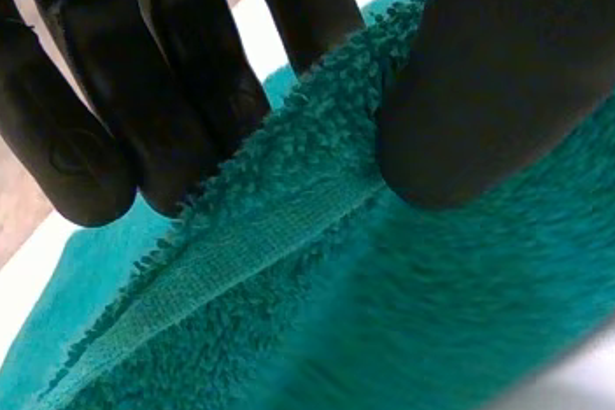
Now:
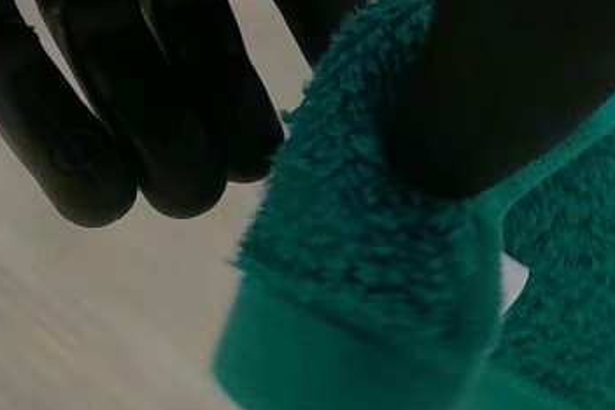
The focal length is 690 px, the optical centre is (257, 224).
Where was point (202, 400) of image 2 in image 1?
out of view
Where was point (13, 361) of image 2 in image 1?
out of view
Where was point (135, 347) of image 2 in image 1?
out of view
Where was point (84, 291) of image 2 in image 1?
out of view
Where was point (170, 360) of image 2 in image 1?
out of view
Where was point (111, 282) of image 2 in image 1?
out of view
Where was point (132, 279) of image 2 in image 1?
out of view
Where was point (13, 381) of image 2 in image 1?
out of view
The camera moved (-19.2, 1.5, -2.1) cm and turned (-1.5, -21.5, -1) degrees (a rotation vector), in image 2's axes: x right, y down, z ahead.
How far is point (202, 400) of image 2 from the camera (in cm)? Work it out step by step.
In image 1: out of view, so can't triangulate
Estimated depth ~ 59.0 cm
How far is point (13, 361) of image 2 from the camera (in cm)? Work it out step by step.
In image 1: out of view, so can't triangulate
Estimated depth ~ 56.2 cm
